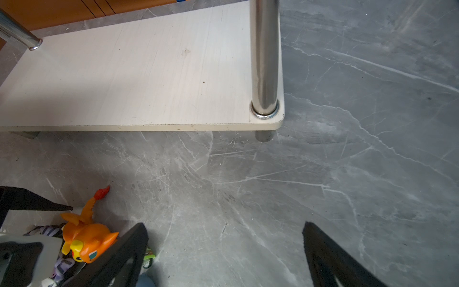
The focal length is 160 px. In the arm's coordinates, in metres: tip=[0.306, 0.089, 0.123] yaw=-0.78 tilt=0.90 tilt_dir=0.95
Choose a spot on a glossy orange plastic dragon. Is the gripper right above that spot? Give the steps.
Glossy orange plastic dragon: at (88, 237)
Spot straight below the gripper: (244, 224)
Error right in the picture ≈ -0.181 m
Error up in the picture ≈ -0.015 m
Picture right, in the arm's axes = (cos(yaw), sin(yaw)) = (cos(-0.78), sin(-0.78)) = (0.711, -0.703)
Picture up, in the arm's axes = (-sin(yaw), cos(yaw)) = (0.703, 0.711)
Move = error right × picture right + error up × picture up = -0.181 × (0.711, -0.703) + (-0.015) × (0.703, 0.711) = (-0.139, 0.117) m
Goal = tip + move = (0.306, 0.089) + (-0.139, 0.117) = (0.167, 0.206) m
Distance to move = √((-0.139)² + 0.117²) = 0.182 m
Lined up (within 0.02 m)? 0.182 ≥ 0.02, so no
